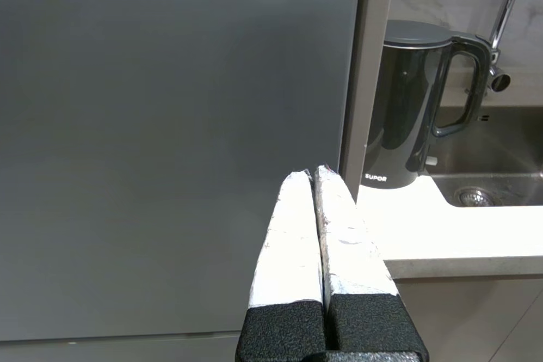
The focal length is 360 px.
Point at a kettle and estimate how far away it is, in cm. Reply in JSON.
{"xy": [420, 45], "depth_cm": 42.2}
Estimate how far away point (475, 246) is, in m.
0.48
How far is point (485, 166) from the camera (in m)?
0.94
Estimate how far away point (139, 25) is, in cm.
22.9
